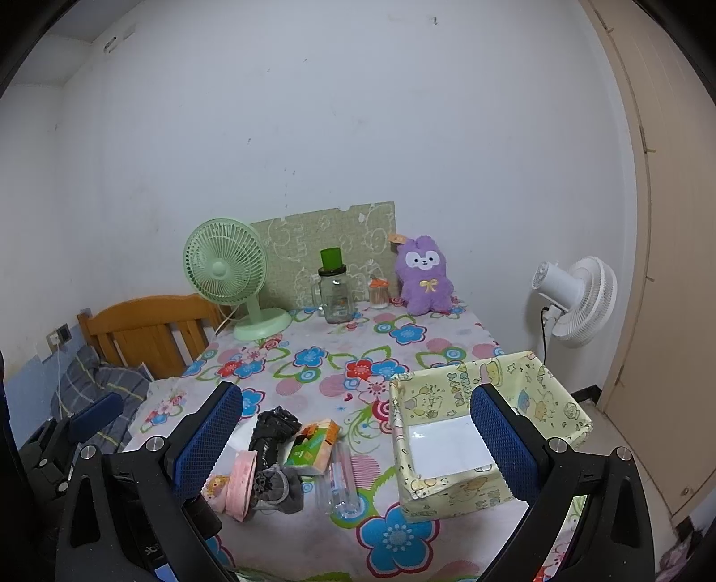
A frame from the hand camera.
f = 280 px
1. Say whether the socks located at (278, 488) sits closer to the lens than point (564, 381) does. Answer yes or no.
Yes.
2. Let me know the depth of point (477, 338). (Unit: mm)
547 mm.
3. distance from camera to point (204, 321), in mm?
869 mm.
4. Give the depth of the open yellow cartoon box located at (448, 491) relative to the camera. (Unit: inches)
7 in.
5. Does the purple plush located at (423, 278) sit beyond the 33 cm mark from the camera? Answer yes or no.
Yes.
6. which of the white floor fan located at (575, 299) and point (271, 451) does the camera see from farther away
The white floor fan located at (575, 299).
